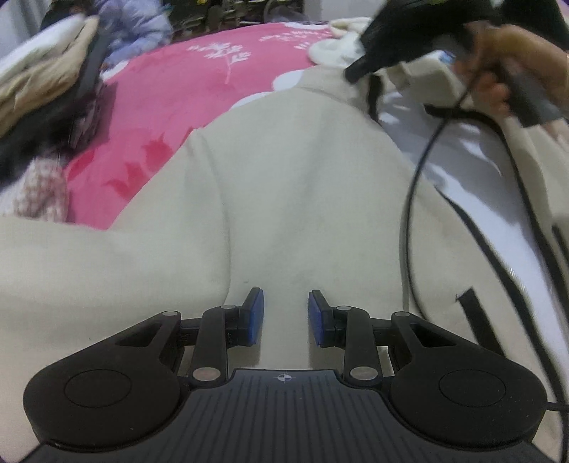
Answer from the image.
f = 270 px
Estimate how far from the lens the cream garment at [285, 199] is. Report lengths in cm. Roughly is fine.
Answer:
The cream garment at [285, 199] has a depth from the camera of 19 cm.
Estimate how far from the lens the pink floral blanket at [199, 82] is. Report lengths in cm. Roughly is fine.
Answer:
The pink floral blanket at [199, 82] has a depth from the camera of 34 cm.
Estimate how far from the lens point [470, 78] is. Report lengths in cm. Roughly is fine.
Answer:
Point [470, 78] has a depth from the camera of 17 cm.
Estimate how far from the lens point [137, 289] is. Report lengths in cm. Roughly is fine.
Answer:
Point [137, 289] has a depth from the camera of 13 cm.
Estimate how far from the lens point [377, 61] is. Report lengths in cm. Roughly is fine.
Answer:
Point [377, 61] has a depth from the camera of 20 cm.
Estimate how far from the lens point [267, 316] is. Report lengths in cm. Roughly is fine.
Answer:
Point [267, 316] has a depth from the camera of 15 cm.
